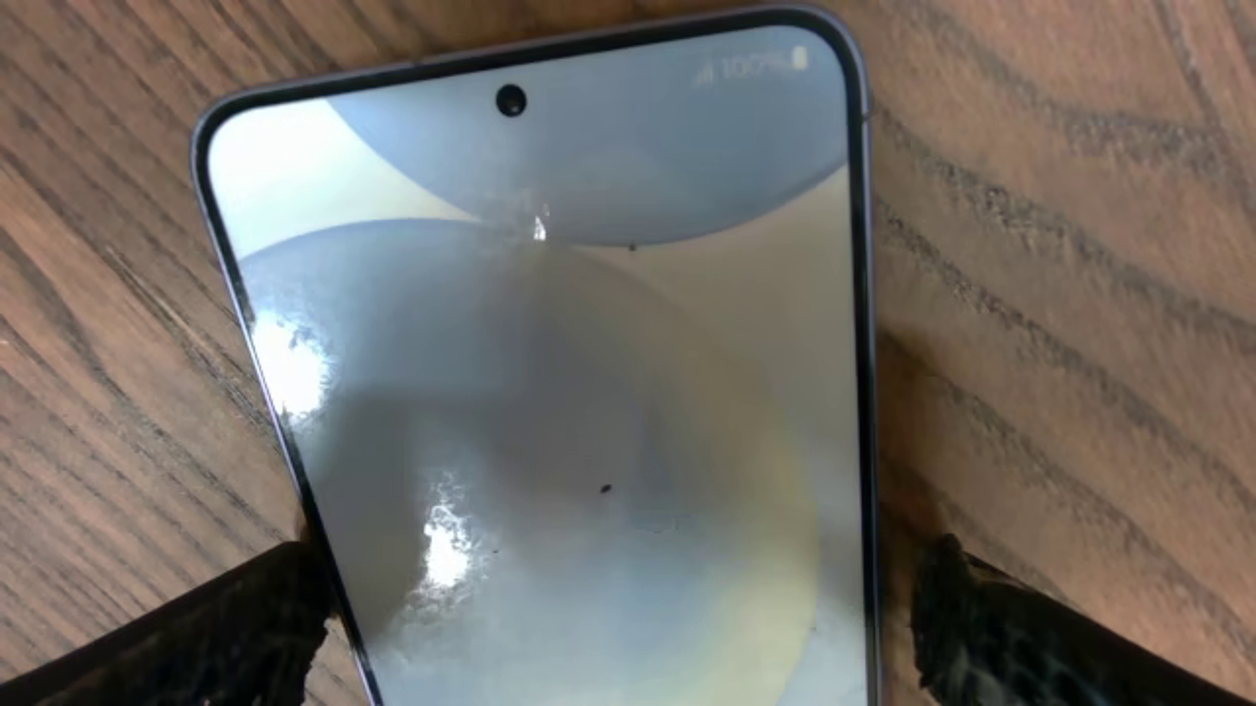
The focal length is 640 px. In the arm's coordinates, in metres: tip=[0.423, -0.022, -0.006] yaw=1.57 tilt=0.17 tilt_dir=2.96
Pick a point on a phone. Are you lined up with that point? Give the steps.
Phone: pixel (538, 226)
Where the gripper would land: (623, 579)
Gap right in the image ≈ -0.011 m
Gap up in the image ≈ 0.052 m
Image right, in the arm's axes = (cos(yaw), sin(yaw)) = (cos(1.57), sin(1.57)) = (0.001, 1.000)
Image up, in the arm's axes = (-sin(yaw), cos(yaw)) = (-1.000, 0.001)
Move = gap right × image right + gap up × image up = -0.011 × (0.001, 1.000) + 0.052 × (-1.000, 0.001) = (-0.052, -0.011) m
Target = tip + move = (0.423, -0.022) + (-0.052, -0.011) = (0.371, -0.033) m
Distance to move = √((-0.052)² + (-0.011)²) = 0.053 m
Lined up (within 0.02 m)? 0.053 ≥ 0.02, so no
